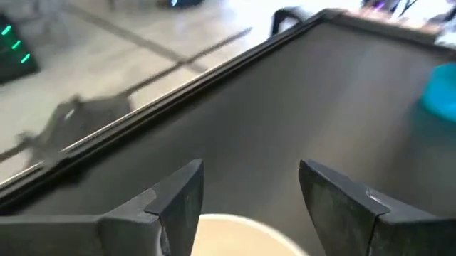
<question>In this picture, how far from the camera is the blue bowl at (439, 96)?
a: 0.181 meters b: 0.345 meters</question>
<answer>b</answer>
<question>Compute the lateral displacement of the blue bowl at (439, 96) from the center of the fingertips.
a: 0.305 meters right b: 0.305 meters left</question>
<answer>a</answer>
